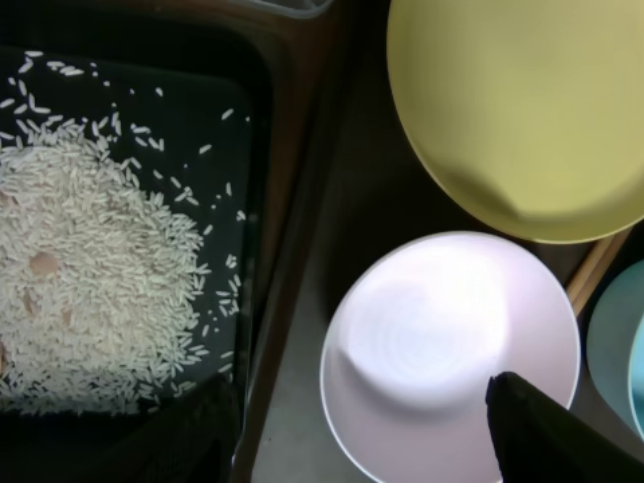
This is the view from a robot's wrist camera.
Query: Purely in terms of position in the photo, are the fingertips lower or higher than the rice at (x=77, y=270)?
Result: In the photo, the fingertips appear lower than the rice at (x=77, y=270).
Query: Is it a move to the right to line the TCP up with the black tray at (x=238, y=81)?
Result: no
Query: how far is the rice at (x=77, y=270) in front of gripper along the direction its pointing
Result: Around 100 millimeters to go.
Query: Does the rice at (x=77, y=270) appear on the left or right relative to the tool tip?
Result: Left, I think.
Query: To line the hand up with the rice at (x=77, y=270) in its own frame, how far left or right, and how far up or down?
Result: It's 128 millimeters to the left and 26 millimeters down.
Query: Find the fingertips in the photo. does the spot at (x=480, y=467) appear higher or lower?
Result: In the photo, the spot at (x=480, y=467) appears lower than the fingertips.
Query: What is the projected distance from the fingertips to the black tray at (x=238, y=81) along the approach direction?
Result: Estimated 150 millimeters.
